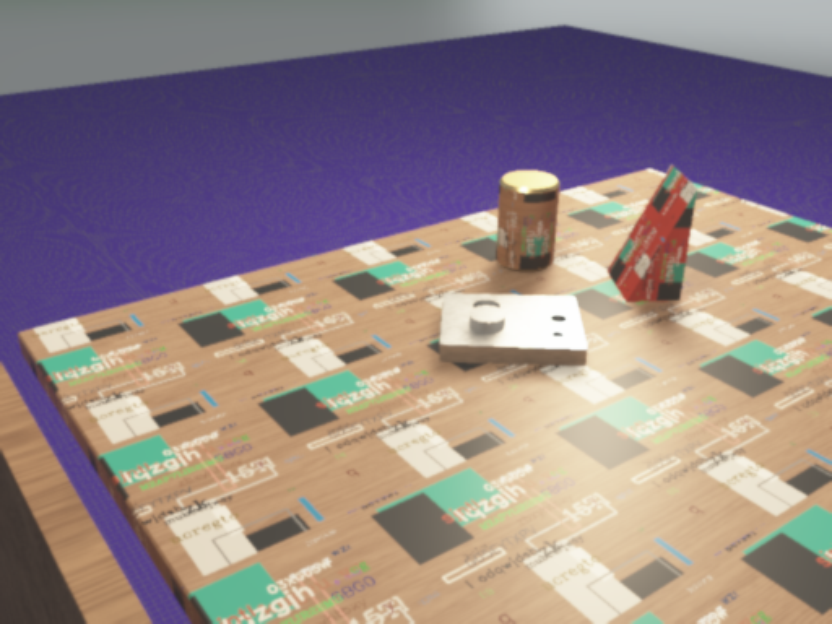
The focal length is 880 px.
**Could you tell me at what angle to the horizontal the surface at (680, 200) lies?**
approximately 66 deg

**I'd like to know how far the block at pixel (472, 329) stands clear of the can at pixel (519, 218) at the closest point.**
approximately 0.105 m

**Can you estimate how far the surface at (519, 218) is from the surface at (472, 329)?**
approximately 0.208 m

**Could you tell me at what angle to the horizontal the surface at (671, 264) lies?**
approximately 90 deg

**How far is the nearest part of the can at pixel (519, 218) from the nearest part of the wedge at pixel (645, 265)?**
approximately 0.067 m

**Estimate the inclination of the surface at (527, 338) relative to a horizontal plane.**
approximately 1 deg

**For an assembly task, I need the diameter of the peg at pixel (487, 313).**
approximately 0.038 m

